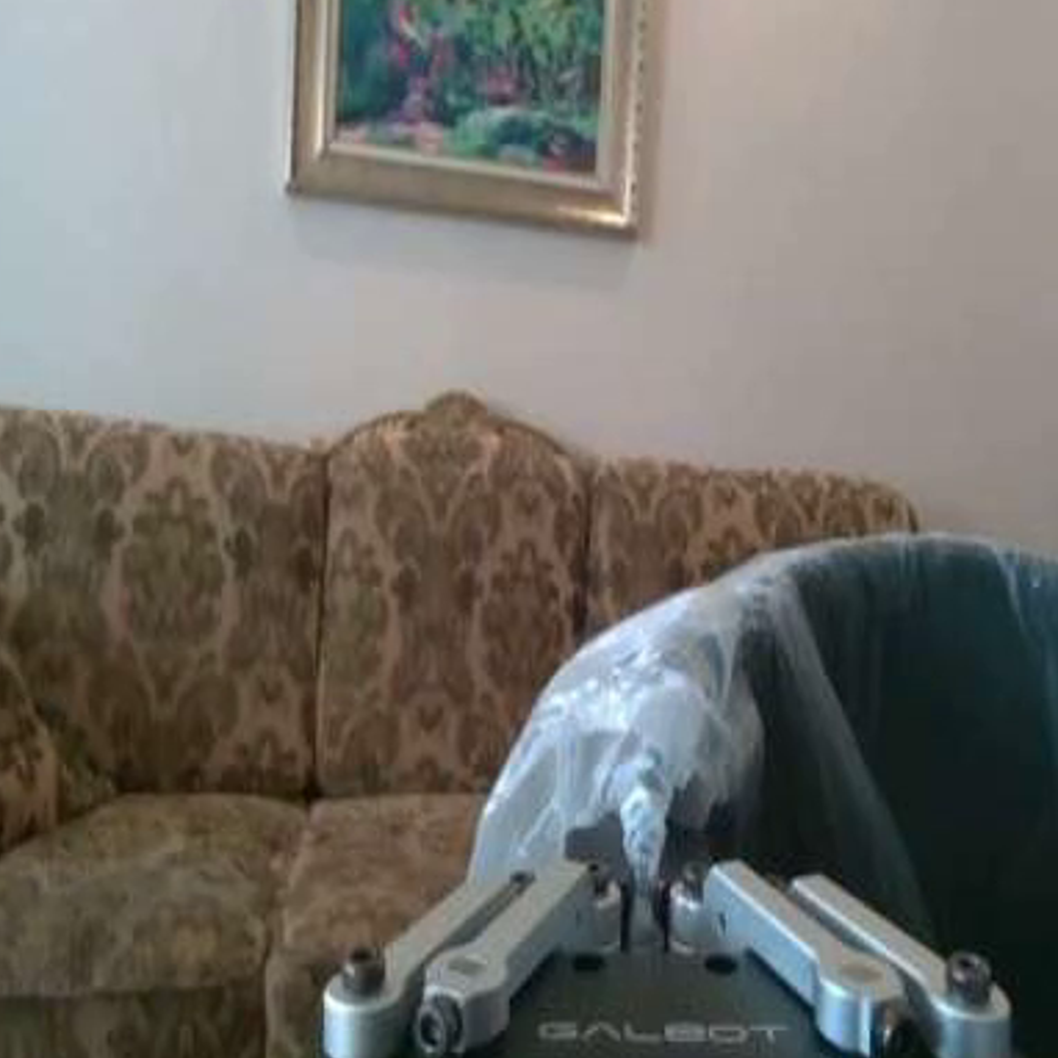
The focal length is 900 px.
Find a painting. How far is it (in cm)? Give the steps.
Location: (469, 70)
Endpoints: (296, 44), (642, 55)
Size in the image = √((642 - 296)² + (55 - 44)²) = 346 px
Real size ≈ 79.5 cm
Distance from the camera = focal length × real size / size in the image = 900 × 79.5 / 346 = 206.8 cm
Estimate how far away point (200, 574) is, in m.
1.699
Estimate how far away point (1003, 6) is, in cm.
237.1
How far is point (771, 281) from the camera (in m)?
2.262
